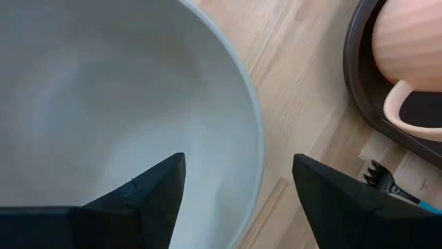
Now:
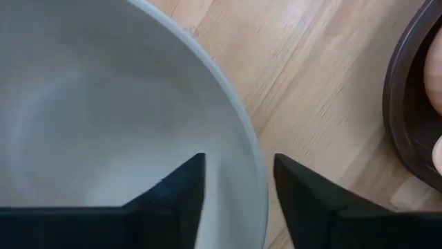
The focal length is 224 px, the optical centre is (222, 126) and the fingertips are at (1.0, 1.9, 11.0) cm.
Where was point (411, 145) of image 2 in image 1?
[370, 107]
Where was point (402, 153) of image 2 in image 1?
[365, 113]
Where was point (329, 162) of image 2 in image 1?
[308, 125]
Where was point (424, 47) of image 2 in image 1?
[370, 26]
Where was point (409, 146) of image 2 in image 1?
[369, 107]
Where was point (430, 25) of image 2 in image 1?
[371, 9]
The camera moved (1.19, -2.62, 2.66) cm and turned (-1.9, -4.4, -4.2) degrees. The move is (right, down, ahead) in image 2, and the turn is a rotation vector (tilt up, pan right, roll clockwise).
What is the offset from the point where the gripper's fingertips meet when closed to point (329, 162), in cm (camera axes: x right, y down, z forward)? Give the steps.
In image 1: (308, 125)
Lens distortion: small
With the camera's turn undone = (308, 125) rotated by (1.9, 4.4, 4.2) degrees = (328, 125)
Parallax in y = 125 - 162 = -37 px
Pixels from centre = 125 - 126 = -1 px
Depth = (focal length × move down - pixels from centre × move ahead) / parallax = (224 × (-2.62) - (-1) × 2.66) / (-37) = (-586.88 - (-2.66)) / (-37) = -584.22 / (-37) = 15.8 cm
Right of the camera = (x - centre x) × depth / focal length = (329 - 222) × 15.8 / 224 = 7.5 cm
Down from the camera = (y - centre y) × depth / focal length = (162 - 126) × 15.8 / 224 = 2.5 cm
Offset = (right, down, depth) - fingertips = (7.5, 2.5, 15.8) - (1.0, 1.9, 11.0) = (6.5, 0.6, 4.8) cm
Would closing now pinch that exact spot? no
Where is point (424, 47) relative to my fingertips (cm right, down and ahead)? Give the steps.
In image 1: (370, 26)
Lens distortion: small
With the camera's turn undone = (370, 26) rotated by (1.9, 4.4, 4.2) degrees = (407, 23)
Parallax in y = 23 - 47 = -24 px
Pixels from centre = 23 - 126 = -103 px
Depth = (focal length × move down - pixels from centre × move ahead) / parallax = (224 × (-2.62) - (-103) × 2.66) / (-24) = (-586.88 - (-273.98)) / (-24) = -312.9 / (-24) = 13.0 cm
Right of the camera ≈ 11.9 cm
Down from the camera ≈ -4.6 cm
Offset = (right, down, depth) - fingertips = (11.9, -4.6, 13.0) - (1.0, 1.9, 11.0) = (10.9, -6.5, 2.0) cm
Would closing now pinch that exact spot? no
